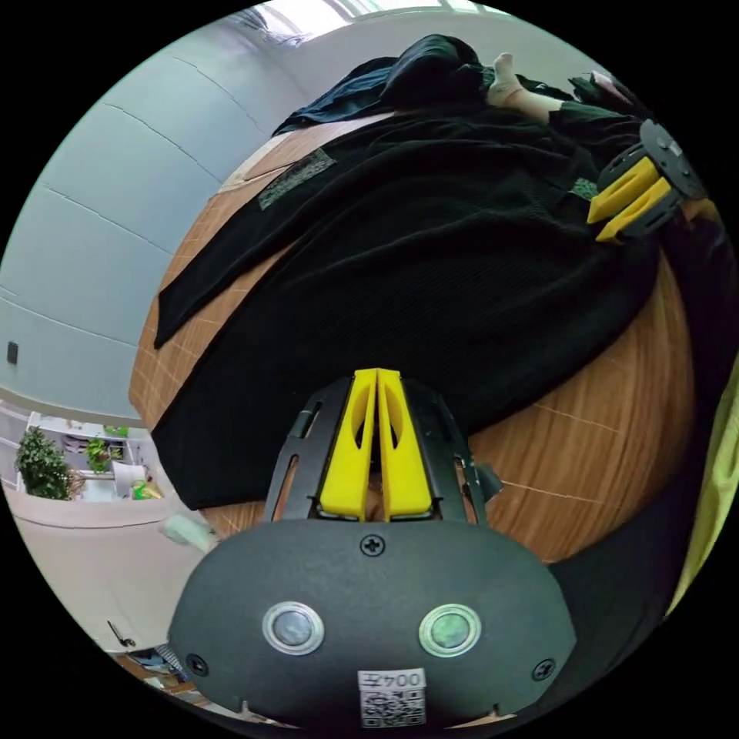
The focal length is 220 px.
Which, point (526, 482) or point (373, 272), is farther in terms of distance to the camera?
point (373, 272)

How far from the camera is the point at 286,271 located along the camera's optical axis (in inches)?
15.65

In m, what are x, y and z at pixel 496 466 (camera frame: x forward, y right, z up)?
(0.236, 0.155, -0.114)

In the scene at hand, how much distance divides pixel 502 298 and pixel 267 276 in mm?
456

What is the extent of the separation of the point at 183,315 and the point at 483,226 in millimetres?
878

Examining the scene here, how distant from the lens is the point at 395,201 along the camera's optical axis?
339mm

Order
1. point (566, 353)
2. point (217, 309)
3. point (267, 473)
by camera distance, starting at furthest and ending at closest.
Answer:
point (217, 309)
point (267, 473)
point (566, 353)

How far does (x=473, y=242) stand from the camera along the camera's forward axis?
278 millimetres

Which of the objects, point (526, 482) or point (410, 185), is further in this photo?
point (410, 185)

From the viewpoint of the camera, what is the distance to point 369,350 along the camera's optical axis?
1.000ft

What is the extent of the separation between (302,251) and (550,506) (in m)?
0.611

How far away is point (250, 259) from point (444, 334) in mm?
523

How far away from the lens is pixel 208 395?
0.420 m

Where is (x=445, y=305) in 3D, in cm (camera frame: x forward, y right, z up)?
(28.0, 9.7, 9.7)

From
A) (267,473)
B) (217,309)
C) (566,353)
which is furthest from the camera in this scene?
(217,309)

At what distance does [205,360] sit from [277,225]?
38.8 cm

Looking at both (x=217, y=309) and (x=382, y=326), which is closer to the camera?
(x=382, y=326)

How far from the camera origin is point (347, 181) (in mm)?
371

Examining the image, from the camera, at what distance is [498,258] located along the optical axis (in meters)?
0.265

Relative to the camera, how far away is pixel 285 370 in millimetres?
350

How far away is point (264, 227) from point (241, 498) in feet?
2.175

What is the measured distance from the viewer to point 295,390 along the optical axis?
33.6 centimetres

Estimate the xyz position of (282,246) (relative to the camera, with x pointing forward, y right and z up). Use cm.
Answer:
(43.9, -21.9, 31.0)
